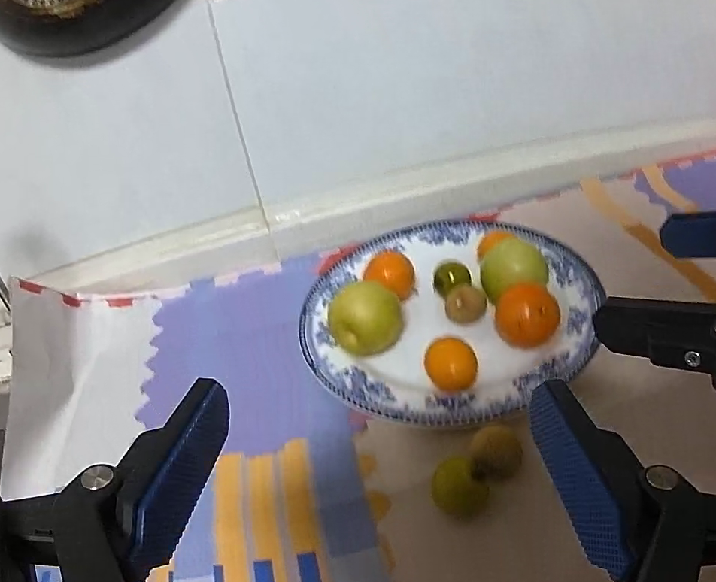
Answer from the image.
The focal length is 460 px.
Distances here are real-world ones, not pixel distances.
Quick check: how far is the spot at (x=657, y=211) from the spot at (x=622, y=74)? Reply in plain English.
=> Roughly 0.15 m.
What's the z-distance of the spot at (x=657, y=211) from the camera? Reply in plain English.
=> I'd say 0.38 m.
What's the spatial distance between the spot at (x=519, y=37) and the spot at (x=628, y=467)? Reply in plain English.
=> ~0.39 m
